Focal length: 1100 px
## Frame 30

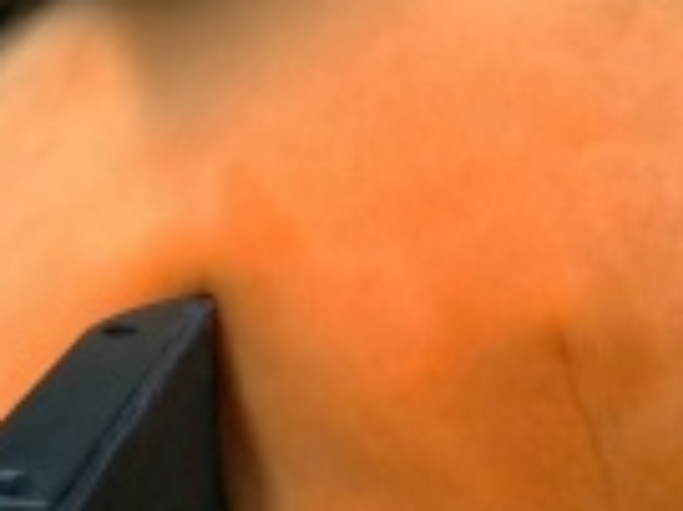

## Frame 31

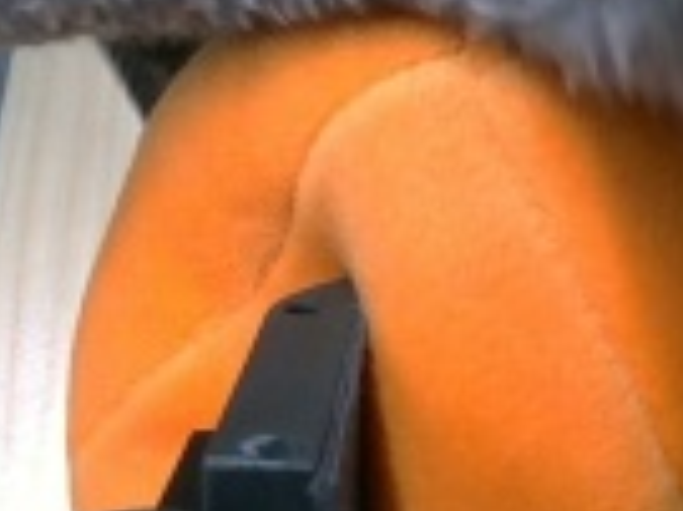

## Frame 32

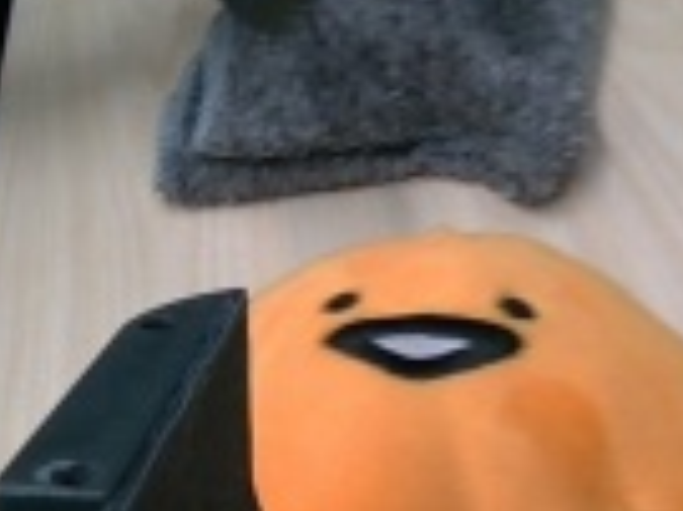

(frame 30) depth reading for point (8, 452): 70mm
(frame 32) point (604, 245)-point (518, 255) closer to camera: point (518, 255)
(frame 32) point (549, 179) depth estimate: 317mm
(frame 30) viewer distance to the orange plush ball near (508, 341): 89mm
